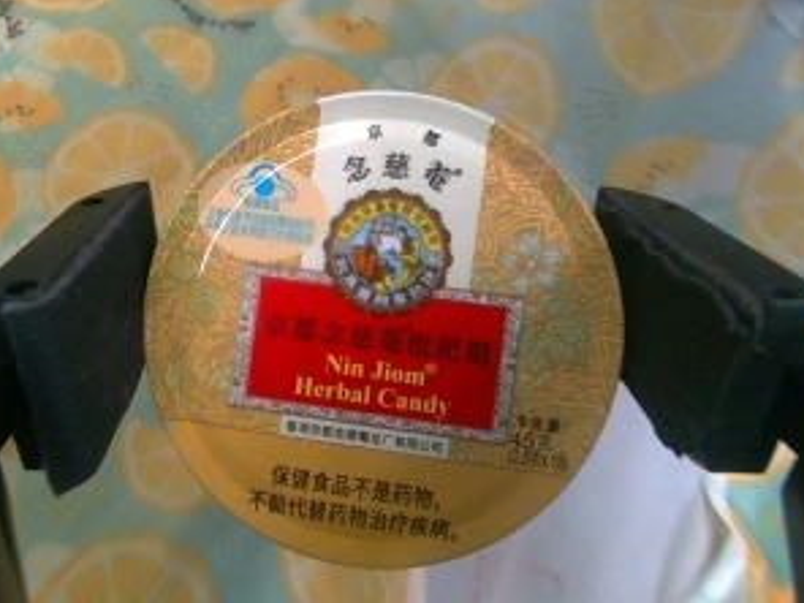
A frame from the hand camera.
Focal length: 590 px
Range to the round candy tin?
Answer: Roughly 7.8 centimeters from the viewpoint.
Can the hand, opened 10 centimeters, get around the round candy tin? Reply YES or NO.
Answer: YES
